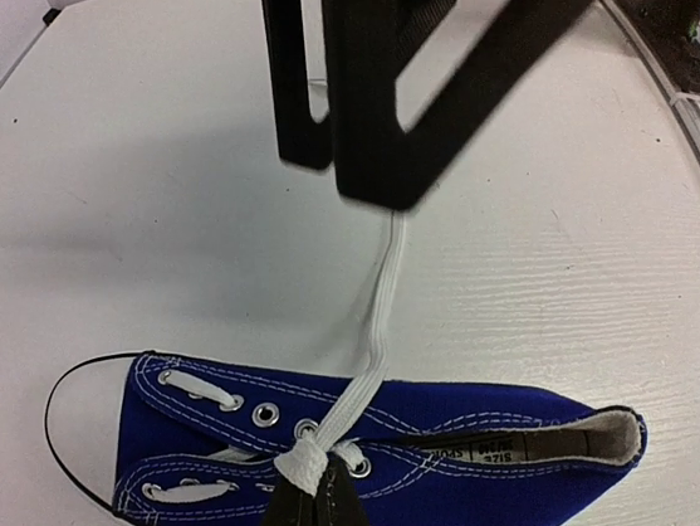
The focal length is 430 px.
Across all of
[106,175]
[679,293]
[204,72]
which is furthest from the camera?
[204,72]

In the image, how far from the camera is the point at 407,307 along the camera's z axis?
217mm

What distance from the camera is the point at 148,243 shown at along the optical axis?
24.3 centimetres

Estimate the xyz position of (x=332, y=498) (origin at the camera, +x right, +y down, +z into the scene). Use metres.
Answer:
(-0.003, 0.045, 0.073)

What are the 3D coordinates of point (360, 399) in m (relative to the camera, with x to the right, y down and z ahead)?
(0.004, 0.045, 0.137)

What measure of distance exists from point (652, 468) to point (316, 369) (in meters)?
0.186

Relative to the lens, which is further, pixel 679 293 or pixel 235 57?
pixel 235 57

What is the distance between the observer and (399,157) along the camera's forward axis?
69 millimetres

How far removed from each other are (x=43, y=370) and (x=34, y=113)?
277 millimetres

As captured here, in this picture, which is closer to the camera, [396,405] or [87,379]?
[396,405]

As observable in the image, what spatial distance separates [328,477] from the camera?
82 mm

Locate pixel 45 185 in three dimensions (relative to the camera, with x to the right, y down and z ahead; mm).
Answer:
(-240, -61, 275)

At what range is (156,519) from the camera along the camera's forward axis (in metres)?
0.142

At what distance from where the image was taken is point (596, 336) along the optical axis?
0.202 meters

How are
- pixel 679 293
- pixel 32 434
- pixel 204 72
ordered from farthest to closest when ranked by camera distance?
pixel 204 72, pixel 679 293, pixel 32 434

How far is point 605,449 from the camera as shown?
0.119m

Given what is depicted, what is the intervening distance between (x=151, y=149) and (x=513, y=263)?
256 millimetres

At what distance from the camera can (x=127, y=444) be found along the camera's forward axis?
14.8cm

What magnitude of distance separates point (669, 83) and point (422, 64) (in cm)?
23.1

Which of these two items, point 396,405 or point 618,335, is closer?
point 396,405

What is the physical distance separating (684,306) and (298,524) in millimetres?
254

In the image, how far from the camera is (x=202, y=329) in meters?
0.216

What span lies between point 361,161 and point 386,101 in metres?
0.011
